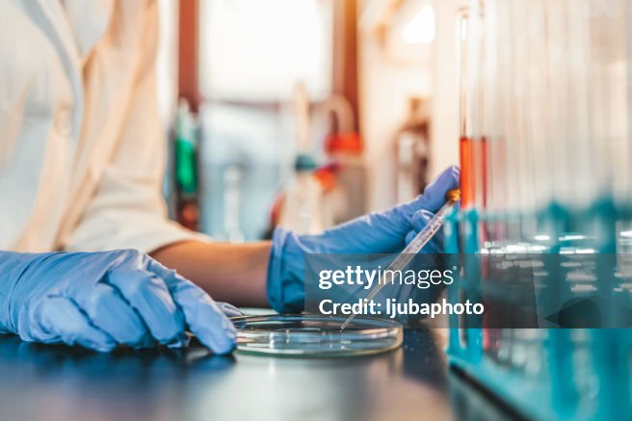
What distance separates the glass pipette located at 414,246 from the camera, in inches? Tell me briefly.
Close to 30.5 inches.
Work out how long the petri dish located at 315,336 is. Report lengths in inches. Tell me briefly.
Somewhere around 3.8 inches.
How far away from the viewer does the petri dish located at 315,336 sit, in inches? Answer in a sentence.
The petri dish located at 315,336 sits about 26.5 inches away.
